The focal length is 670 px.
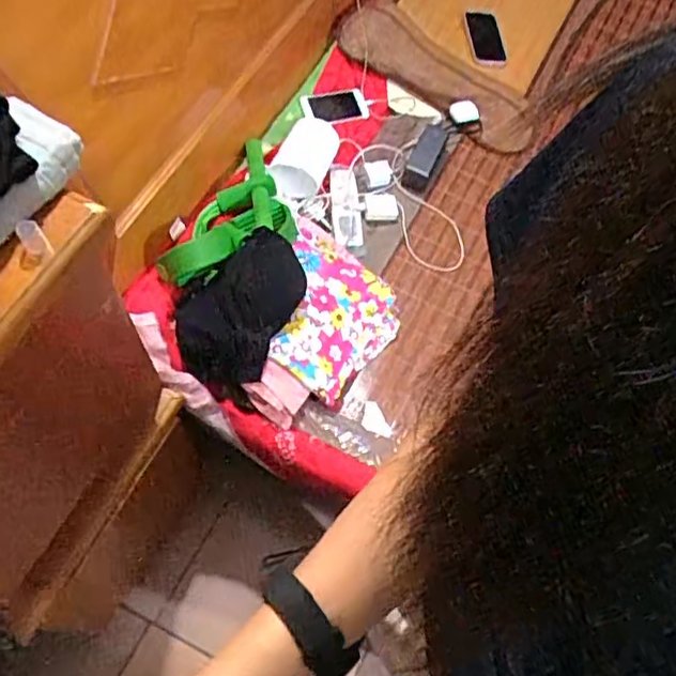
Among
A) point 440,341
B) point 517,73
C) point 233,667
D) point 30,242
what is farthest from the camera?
point 517,73

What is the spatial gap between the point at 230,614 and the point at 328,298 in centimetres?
71.4

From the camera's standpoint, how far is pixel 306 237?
1102 millimetres

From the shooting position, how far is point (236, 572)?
1.338 m

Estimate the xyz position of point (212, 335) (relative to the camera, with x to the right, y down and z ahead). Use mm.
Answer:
(-193, -4, 1021)

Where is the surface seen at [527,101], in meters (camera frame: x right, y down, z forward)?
(0.366, -0.457, 1.284)

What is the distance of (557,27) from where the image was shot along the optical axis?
134.5cm

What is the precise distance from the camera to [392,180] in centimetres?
120.1

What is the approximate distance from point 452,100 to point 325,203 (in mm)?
332

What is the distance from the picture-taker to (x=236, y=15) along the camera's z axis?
108.2cm

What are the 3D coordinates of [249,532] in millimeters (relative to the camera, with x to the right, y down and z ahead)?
(-177, 390, 1338)

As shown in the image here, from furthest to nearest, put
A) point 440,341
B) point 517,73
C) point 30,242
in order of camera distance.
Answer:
point 517,73
point 440,341
point 30,242

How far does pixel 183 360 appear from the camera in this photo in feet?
3.364

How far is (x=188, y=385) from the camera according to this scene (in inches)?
40.74

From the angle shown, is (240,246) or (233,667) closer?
(233,667)

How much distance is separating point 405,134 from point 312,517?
2.591ft

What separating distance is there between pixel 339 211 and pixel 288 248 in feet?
0.508

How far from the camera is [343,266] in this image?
1.111 metres

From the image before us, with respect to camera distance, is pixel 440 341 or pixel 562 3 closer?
pixel 440 341

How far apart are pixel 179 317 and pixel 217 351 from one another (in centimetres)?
7.9

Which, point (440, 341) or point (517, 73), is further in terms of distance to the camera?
point (517, 73)

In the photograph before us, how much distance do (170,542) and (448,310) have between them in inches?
26.60

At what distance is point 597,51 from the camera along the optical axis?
1.329m
